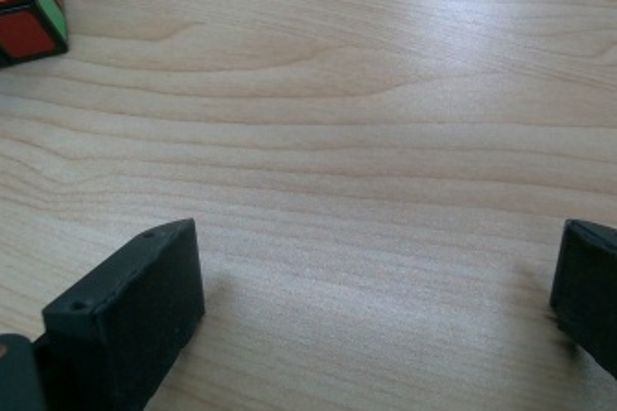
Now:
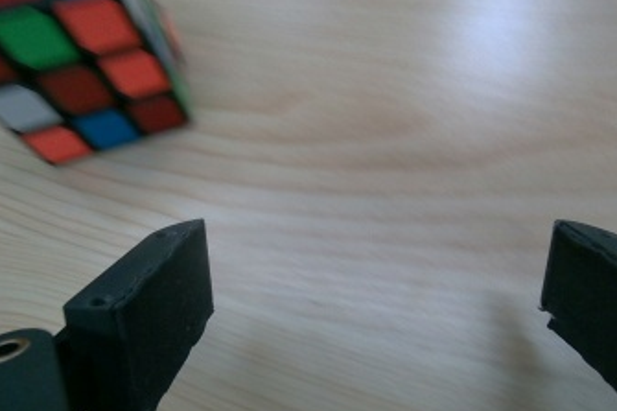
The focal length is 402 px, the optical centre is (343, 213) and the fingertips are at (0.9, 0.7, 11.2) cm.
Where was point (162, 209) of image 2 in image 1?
[28, 138]
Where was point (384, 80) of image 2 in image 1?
[282, 8]
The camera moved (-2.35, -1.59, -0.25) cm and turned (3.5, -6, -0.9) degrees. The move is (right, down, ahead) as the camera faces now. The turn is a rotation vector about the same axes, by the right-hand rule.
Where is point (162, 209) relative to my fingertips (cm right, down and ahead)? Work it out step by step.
Same point in image 1: (28, 138)
Lens distortion: small
Without the rotation = (28, 138) rotated by (-3.5, 6, 0.9) degrees = (94, 163)
Shift in x = 94 - 162 = -68 px
Pixels from centre = 94 - 343 = -249 px
Depth = (focal length × move right - pixels from centre × move ahead) / shift = (402 × (-2.35) - (-249) × (-0.25)) / (-68) = (-944.7 - 62.25) / (-68) = -1006.95 / (-68) = 14.8 cm
Right of the camera = (x - centre x) × depth / focal length = (162 - 343) × 14.8 / 402 = -6.7 cm
Down from the camera = (y - centre y) × depth / focal length = (209 - 213) × 14.8 / 402 = -0.1 cm
Offset = (right, down, depth) - fingertips = (-6.7, -0.1, 14.8) - (0.9, 0.7, 11.2) = (-7.6, -0.8, 3.6) cm
Would closing now pinch that exact spot? no
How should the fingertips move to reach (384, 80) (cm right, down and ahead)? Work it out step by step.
Same point in image 1: (282, 8)
Lens distortion: small
Without the rotation = (282, 8) rotated by (-3.5, 6, 0.9) degrees = (329, 39)
Shift in x = 329 - 384 = -55 px
Pixels from centre = 329 - 343 = -14 px
Depth = (focal length × move right - pixels from centre × move ahead) / shift = (402 × (-2.35) - (-14) × (-0.25)) / (-55) = (-944.7 - 3.5) / (-55) = -948.2 / (-55) = 17.2 cm
Right of the camera = (x - centre x) × depth / focal length = (384 - 343) × 17.2 / 402 = 1.8 cm
Down from the camera = (y - centre y) × depth / focal length = (80 - 213) × 17.2 / 402 = -5.7 cm
Offset = (right, down, depth) - fingertips = (1.8, -5.7, 17.2) - (0.9, 0.7, 11.2) = (0.9, -6.4, 6.0) cm
Would closing now pinch that exact spot? no
